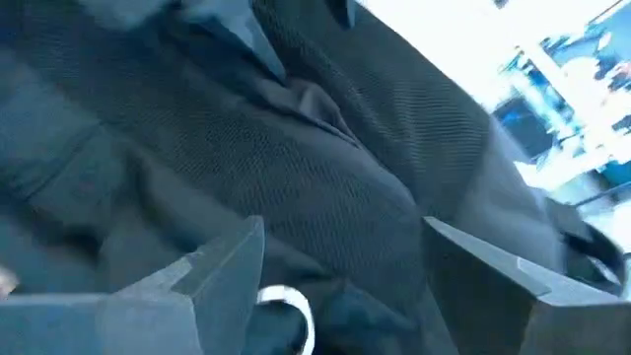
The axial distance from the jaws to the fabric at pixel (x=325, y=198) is 7 cm.
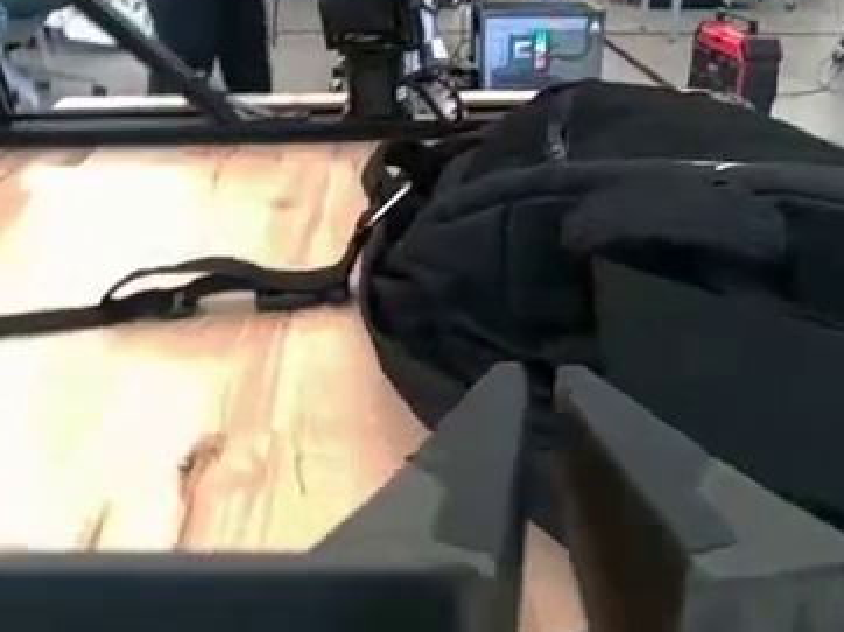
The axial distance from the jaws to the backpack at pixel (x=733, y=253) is 12 cm.
